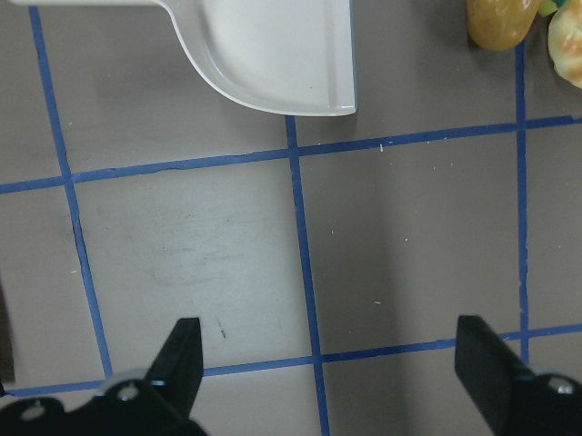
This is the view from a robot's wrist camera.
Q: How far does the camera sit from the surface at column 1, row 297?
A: 47.0 cm
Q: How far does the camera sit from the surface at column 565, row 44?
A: 40.7 cm
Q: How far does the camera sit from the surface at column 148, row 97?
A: 43.1 cm
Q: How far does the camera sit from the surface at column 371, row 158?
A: 44.8 cm
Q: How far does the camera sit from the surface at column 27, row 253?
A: 46.0 cm
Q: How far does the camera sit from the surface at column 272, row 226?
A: 46.0 cm
